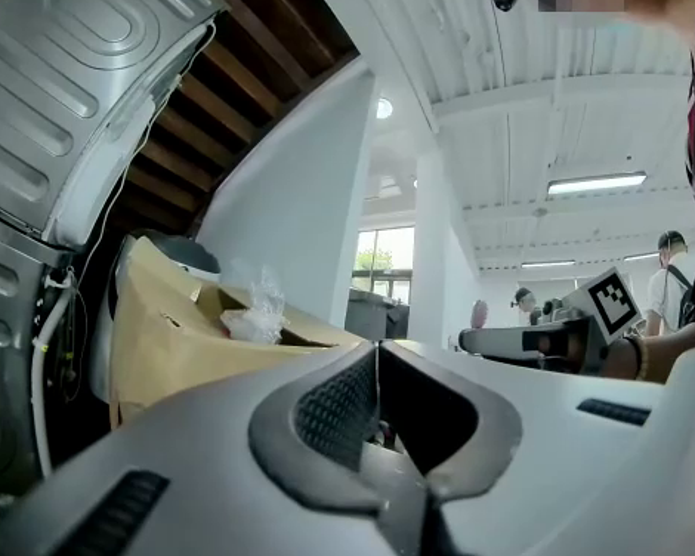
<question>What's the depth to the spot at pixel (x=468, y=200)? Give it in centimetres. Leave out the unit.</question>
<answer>287.1</answer>
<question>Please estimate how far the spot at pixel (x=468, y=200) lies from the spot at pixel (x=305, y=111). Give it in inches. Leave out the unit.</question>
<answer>101.3</answer>
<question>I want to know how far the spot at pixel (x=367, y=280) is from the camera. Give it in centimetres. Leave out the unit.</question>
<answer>374.9</answer>
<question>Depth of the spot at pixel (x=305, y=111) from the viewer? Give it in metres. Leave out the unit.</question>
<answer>1.484</answer>
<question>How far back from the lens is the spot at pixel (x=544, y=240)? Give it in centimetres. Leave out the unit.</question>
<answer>353.4</answer>
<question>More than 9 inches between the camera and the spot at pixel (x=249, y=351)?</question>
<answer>yep</answer>
